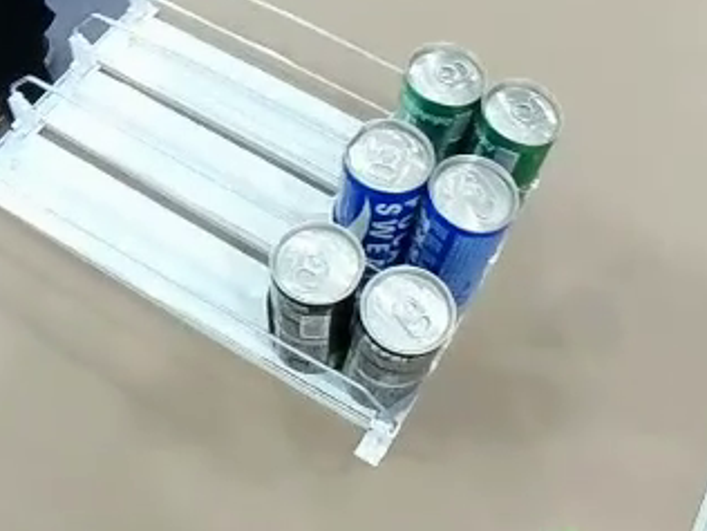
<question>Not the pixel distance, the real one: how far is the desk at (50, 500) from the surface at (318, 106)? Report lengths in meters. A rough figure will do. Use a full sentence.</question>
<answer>The real-world distance between the desk at (50, 500) and the surface at (318, 106) is approximately 0.36 m.</answer>
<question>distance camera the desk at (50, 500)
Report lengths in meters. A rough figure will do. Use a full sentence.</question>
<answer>The z-distance from the camera to the desk at (50, 500) is 0.48 m.</answer>
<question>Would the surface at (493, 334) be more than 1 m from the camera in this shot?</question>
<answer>No</answer>
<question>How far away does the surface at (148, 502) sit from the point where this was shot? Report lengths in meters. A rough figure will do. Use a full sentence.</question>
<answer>Along the camera's viewing axis, the surface at (148, 502) is 0.49 m out.</answer>
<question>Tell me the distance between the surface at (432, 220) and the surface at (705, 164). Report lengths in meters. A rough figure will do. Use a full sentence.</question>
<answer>The surface at (432, 220) and the surface at (705, 164) sit about 0.34 m from each other.</answer>
